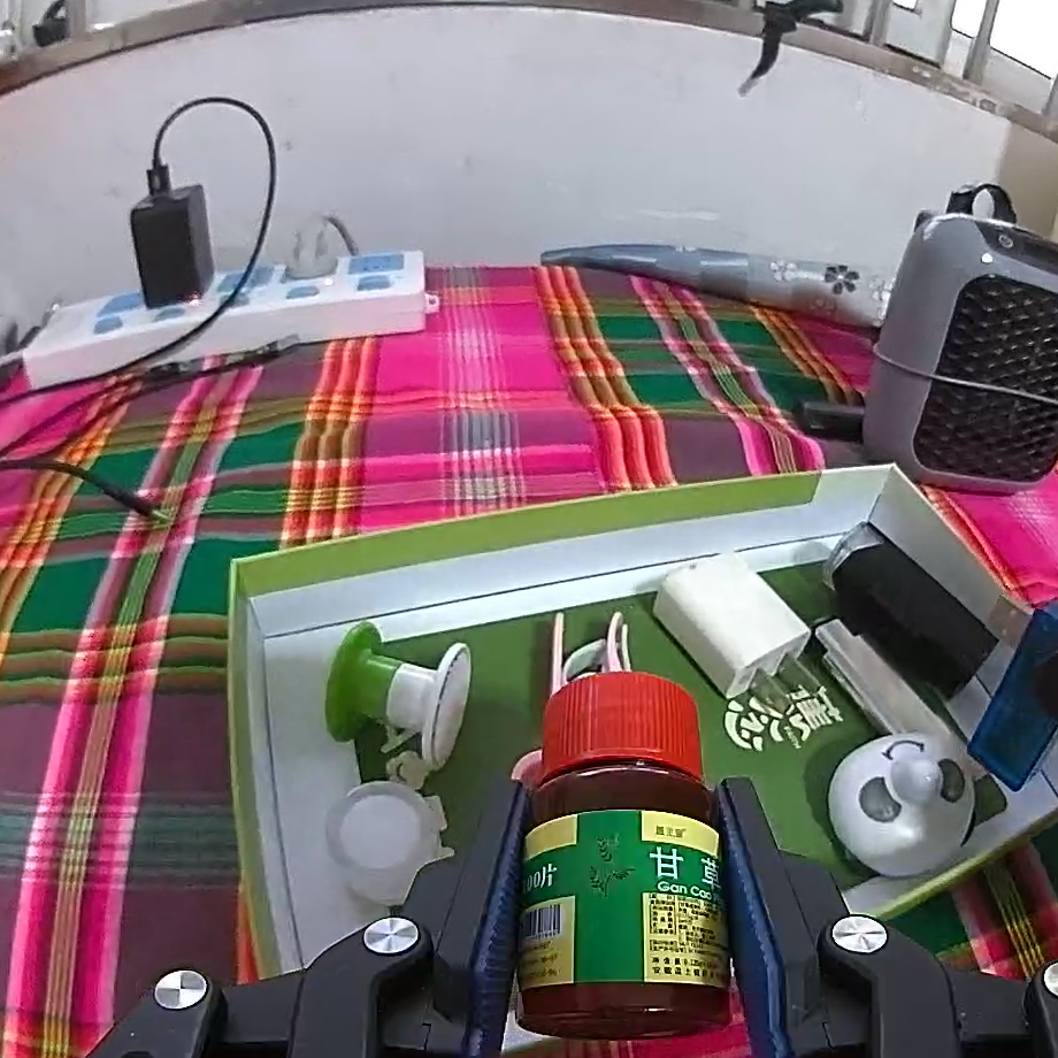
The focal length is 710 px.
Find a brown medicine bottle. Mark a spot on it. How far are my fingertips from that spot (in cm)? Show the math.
Where the fingertips would meet: pixel (613, 802), depth ≈ 13.1 cm
Brown medicine bottle: pixel (620, 953), depth ≈ 8.4 cm
Ahead = object depth - fingertip depth = 8.4 - 13.1 = -4.7 cm
Right of the fingertips ≈ 0.1 cm
Down from the fingertips ≈ 0.9 cm
Distance = √(ahead² + right² + down²) = √((-4.7)² + 0.1² + 0.9²) = 4.8 cm
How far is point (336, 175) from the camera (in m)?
0.449
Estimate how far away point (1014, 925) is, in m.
0.172
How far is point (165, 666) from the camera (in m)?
0.195
